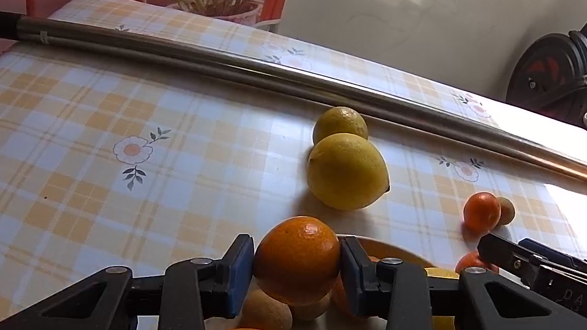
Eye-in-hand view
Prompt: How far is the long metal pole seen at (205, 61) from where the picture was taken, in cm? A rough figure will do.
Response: Approx. 36 cm.

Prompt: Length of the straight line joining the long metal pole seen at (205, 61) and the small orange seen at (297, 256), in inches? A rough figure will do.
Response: Approx. 11 in.

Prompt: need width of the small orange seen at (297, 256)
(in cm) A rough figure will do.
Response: Approx. 3 cm.

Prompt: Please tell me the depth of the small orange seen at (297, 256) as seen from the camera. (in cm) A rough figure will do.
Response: Approx. 13 cm.

